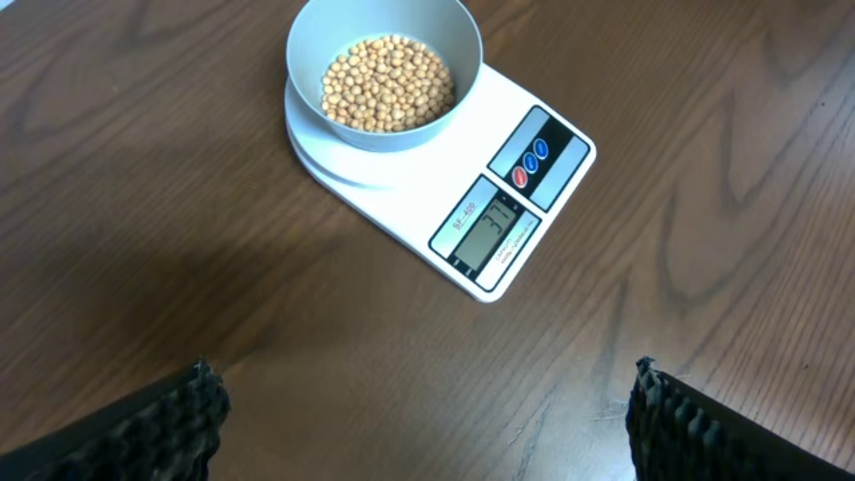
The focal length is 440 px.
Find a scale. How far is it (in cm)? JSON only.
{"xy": [464, 195], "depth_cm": 30.8}
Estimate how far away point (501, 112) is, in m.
0.327
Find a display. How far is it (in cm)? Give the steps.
Location: (478, 242)
Endpoints: (465, 262), (506, 206)
Span in pixels = √((506 - 465)² + (262 - 206)²) = 69 px
True span ≈ 5.1 cm
Distance = focal length × true span / span in pixels = 440 × 5.1 / 69 = 32.5 cm
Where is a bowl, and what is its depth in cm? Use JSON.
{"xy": [334, 22], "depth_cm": 29.2}
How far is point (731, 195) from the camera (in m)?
0.345
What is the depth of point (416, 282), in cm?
31.1
